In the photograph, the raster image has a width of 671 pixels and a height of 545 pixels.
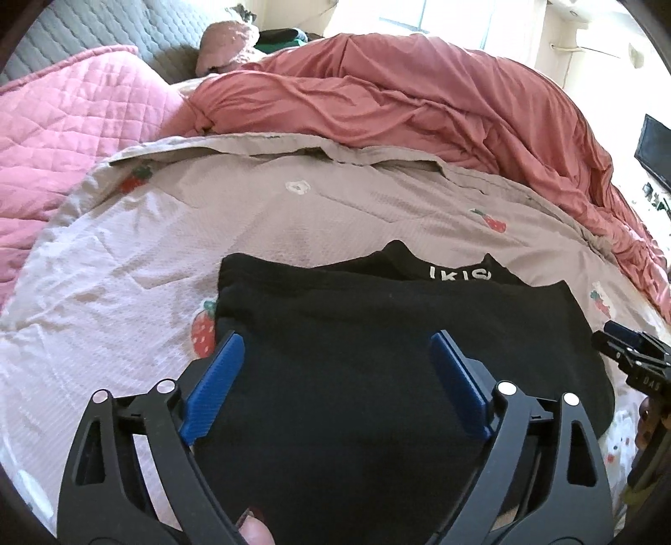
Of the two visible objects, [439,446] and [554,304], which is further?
[554,304]

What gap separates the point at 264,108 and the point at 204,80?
0.270 meters

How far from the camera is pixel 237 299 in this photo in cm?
17.5

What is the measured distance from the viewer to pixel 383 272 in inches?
9.29

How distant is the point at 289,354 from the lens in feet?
0.520

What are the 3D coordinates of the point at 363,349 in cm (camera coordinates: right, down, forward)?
(1.9, 5.4, 16.4)

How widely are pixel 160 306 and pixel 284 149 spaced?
1.038 ft

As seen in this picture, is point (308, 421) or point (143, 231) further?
point (143, 231)

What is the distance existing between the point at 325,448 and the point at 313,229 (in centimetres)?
22.4

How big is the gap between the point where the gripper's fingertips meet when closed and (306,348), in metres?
0.041

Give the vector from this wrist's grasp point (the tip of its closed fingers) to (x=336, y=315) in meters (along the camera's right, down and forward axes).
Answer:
(0.001, 0.000, 0.054)

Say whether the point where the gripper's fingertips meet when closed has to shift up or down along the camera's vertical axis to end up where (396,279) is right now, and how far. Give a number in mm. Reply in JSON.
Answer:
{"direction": "up", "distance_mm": 24}

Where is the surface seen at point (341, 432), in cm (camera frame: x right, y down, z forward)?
(0.3, 8.8, 11.8)

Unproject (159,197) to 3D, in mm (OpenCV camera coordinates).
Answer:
(-233, -93, 275)

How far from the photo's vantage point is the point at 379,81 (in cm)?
44.1

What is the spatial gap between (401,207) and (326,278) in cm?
19.7

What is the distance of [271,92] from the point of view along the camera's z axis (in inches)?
16.73

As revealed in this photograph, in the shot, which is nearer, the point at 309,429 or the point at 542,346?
the point at 309,429

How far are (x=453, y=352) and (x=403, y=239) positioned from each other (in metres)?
0.220

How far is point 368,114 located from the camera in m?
0.438

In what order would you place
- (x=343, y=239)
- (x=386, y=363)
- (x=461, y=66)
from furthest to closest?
(x=461, y=66) → (x=343, y=239) → (x=386, y=363)

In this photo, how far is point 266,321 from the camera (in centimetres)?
17.6

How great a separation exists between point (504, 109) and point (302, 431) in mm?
693

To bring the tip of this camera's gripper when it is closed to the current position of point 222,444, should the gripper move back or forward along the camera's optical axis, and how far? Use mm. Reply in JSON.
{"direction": "back", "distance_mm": 26}

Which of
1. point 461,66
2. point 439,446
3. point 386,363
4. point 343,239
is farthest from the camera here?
point 461,66

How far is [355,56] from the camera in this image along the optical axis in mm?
427

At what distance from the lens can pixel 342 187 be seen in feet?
1.200
